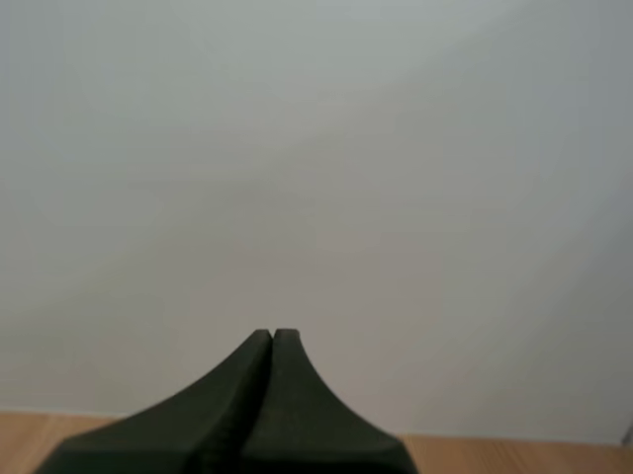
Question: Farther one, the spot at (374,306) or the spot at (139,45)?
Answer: The spot at (374,306) lies farther out.

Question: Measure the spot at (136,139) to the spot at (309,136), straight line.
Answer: 5.6 inches or so.

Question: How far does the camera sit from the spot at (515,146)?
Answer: Roughly 13.1 inches.

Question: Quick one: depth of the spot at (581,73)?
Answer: Roughly 12.4 inches from the viewpoint.

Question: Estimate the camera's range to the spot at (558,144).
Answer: Close to 13.2 inches.

